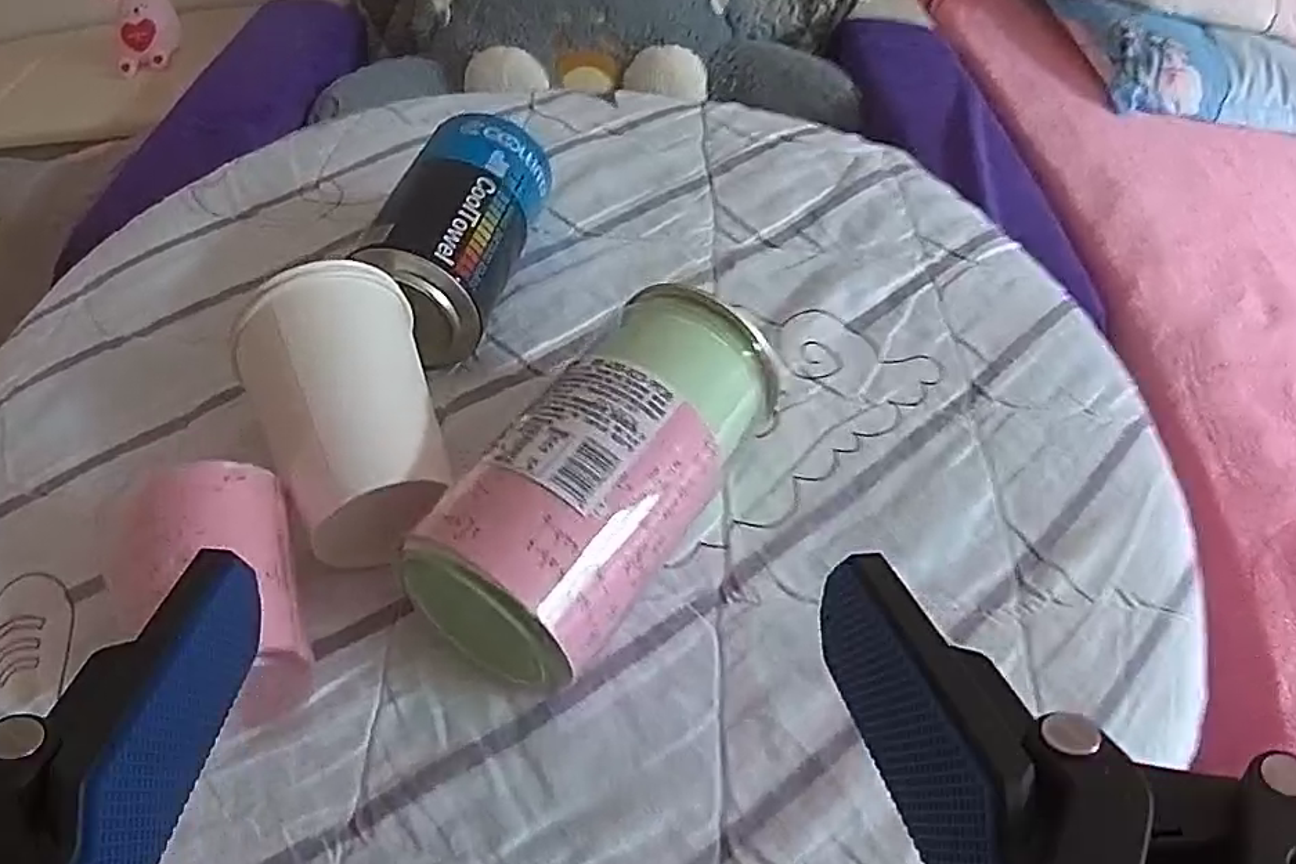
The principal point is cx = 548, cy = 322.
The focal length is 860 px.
> Where in 3D space is the white paper cup, relative to the camera? Use the camera axes x right, y down, z forward and give the answer in centimetres.
(-6.1, 2.2, 27.3)
